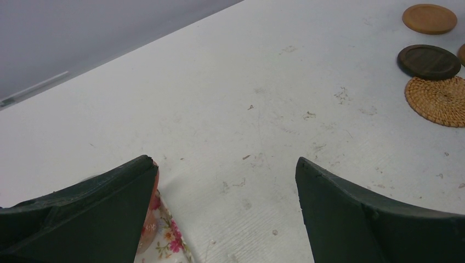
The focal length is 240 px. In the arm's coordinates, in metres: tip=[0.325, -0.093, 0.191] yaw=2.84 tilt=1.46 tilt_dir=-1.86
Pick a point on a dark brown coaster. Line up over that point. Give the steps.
Dark brown coaster: pixel (426, 62)
Where the gripper would land: (241, 225)
Offset right in the picture ≈ 0.316 m
Offset up in the picture ≈ 0.254 m
Picture right, in the arm's axes = (cos(yaw), sin(yaw)) = (cos(2.84), sin(2.84)) = (-0.955, 0.297)
Picture up, in the arm's axes = (-sin(yaw), cos(yaw)) = (-0.297, -0.955)
Move = offset right * picture right + offset up * picture up = 0.316 * (-0.955, 0.297) + 0.254 * (-0.297, -0.955) = (-0.377, -0.149) m
Target = tip + move = (0.325, -0.093) + (-0.377, -0.149) = (-0.052, -0.242) m
Length of the move = sqrt((-0.377)^2 + (-0.149)^2) = 0.405 m
Lined up to begin with (within 0.02 m)? 0.405 >= 0.02, so no
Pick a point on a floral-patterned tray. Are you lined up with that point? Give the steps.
Floral-patterned tray: pixel (168, 250)
Where the gripper would land: (241, 225)
Offset right in the picture ≈ -0.091 m
Offset up in the picture ≈ -0.029 m
Picture right, in the arm's axes = (cos(yaw), sin(yaw)) = (cos(2.84), sin(2.84)) = (-0.955, 0.297)
Picture up, in the arm's axes = (-sin(yaw), cos(yaw)) = (-0.297, -0.955)
Move = offset right * picture right + offset up * picture up = -0.091 * (-0.955, 0.297) + (-0.029) * (-0.297, -0.955) = (0.096, 0.001) m
Target = tip + move = (0.325, -0.093) + (0.096, 0.001) = (0.421, -0.092) m
Length of the move = sqrt(0.096^2 + 0.001^2) = 0.096 m
Lined up (within 0.02 m)? 0.096 >= 0.02, so no
